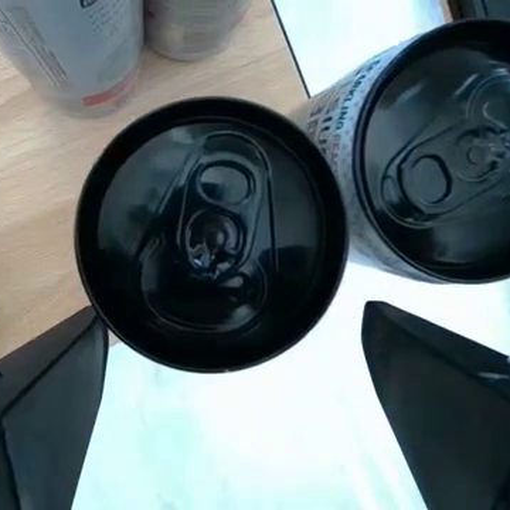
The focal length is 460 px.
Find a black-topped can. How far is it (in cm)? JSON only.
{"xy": [211, 235], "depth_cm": 8.9}
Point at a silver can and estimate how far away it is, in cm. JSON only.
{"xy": [70, 41], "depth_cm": 12.9}
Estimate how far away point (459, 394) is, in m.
0.074
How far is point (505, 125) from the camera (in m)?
0.092
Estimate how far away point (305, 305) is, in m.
0.092
